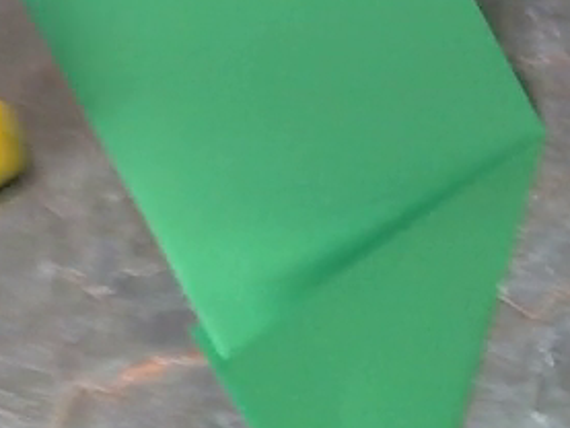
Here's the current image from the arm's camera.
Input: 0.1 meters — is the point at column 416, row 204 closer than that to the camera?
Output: no
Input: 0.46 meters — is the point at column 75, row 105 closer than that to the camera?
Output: yes
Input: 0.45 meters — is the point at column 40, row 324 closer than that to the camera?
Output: yes
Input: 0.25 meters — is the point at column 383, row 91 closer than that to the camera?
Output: yes
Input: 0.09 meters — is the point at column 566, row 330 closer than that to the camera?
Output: no
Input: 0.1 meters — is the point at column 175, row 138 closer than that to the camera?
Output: no
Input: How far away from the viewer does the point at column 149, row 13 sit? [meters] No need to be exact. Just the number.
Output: 0.20
